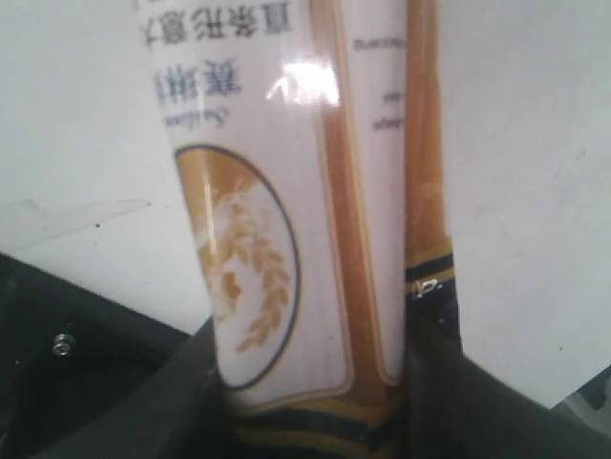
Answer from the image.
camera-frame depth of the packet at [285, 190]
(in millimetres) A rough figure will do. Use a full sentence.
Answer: In this image, the depth of the packet at [285, 190] is roughly 69 mm.
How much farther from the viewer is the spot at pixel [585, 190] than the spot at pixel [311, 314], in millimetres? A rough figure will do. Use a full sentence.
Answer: Along the optical axis, the spot at pixel [585, 190] is offset behind the spot at pixel [311, 314] by 167 mm.
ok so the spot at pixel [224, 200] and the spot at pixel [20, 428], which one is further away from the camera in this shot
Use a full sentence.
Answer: Of the spot at pixel [224, 200] and the spot at pixel [20, 428], the camera is farther from the spot at pixel [20, 428].
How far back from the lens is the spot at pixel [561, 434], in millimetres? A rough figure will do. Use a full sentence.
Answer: From the viewpoint of this photo, the spot at pixel [561, 434] is 61 mm away.
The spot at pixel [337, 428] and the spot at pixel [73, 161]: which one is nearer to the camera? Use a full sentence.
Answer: The spot at pixel [337, 428] and the spot at pixel [73, 161] differ in depth, and the closer of them is the spot at pixel [337, 428].
